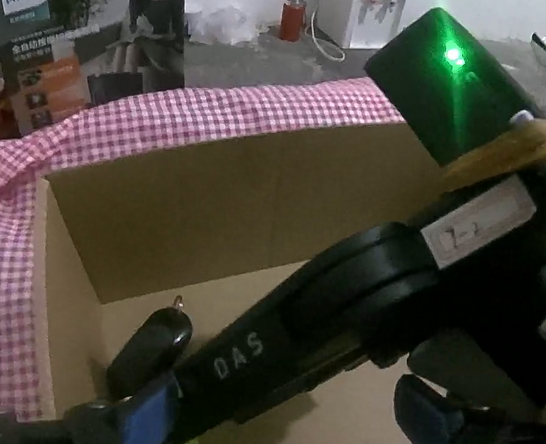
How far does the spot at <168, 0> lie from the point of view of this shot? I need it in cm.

~93.9 cm

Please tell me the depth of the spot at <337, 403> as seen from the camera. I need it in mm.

~253 mm

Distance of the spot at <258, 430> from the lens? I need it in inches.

~9.3 in

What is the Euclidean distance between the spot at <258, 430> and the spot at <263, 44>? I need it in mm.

~1550 mm

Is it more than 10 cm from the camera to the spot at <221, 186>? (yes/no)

Yes

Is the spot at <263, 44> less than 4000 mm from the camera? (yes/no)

Yes

